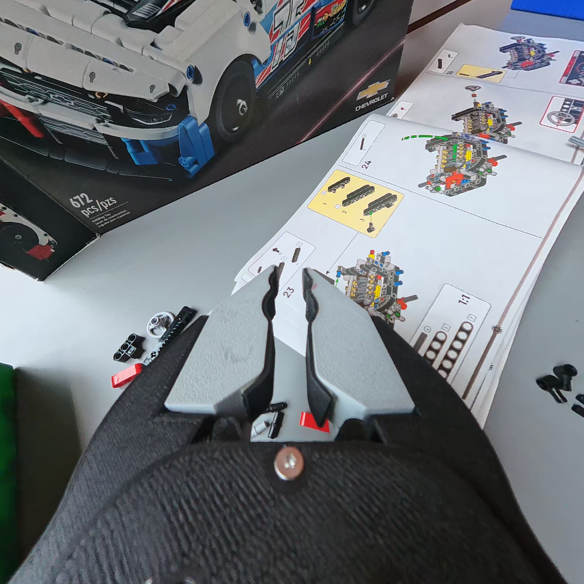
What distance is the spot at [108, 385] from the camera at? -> roughly 18.9 centimeters
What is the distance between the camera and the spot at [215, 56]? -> roughly 19.9 centimeters
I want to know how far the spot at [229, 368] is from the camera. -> roughly 7.4 centimeters
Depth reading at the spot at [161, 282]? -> roughly 22.7 centimeters
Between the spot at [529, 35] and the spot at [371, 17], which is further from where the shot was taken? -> the spot at [529, 35]
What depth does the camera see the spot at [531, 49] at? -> roughly 31.8 centimeters
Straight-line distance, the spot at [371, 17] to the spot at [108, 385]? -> roughly 39.8 centimeters
